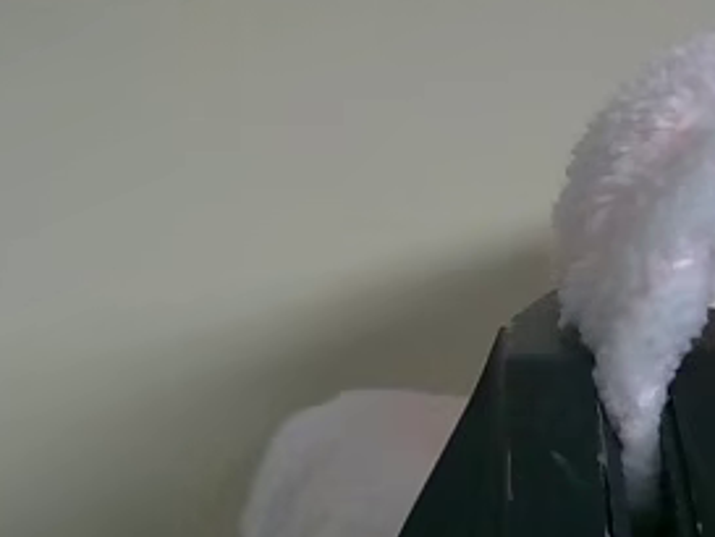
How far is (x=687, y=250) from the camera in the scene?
7.2 centimetres

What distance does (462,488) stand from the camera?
66 mm

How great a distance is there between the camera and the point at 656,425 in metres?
0.069

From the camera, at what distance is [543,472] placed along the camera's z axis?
0.213 ft

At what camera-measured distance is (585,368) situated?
0.234ft

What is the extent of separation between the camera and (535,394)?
0.229ft

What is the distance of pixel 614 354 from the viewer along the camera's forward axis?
7.1 cm

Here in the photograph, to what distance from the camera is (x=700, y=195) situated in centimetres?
7.3
